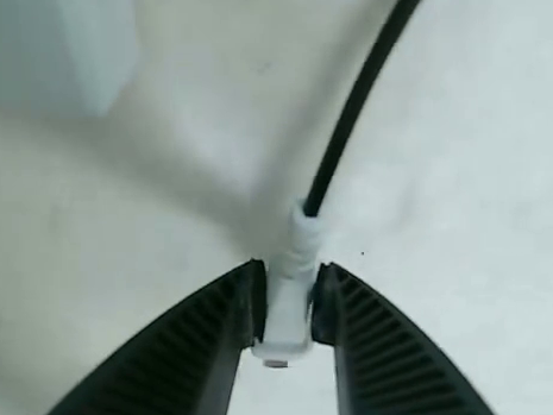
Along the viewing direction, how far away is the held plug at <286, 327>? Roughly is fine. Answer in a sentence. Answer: The distance between the lens and the held plug at <286, 327> is 12 cm.
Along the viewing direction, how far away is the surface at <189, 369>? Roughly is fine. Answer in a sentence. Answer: The distance between the lens and the surface at <189, 369> is 10 cm.
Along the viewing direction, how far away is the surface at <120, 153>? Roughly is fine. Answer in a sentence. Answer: The distance between the lens and the surface at <120, 153> is 12 cm.
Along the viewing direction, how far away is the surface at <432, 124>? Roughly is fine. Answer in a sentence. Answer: The distance between the lens and the surface at <432, 124> is 10 cm.
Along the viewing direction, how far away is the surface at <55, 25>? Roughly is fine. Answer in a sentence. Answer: The distance between the lens and the surface at <55, 25> is 7 cm.
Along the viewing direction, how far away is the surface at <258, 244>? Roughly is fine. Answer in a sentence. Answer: The distance between the lens and the surface at <258, 244> is 13 cm.
